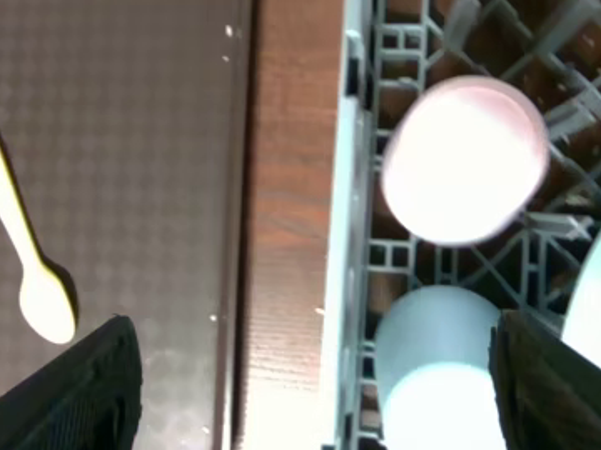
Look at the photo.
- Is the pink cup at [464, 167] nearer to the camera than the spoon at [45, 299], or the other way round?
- the pink cup
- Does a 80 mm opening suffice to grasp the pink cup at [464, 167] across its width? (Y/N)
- Y
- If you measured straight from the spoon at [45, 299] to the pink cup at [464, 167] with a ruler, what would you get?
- 302 mm
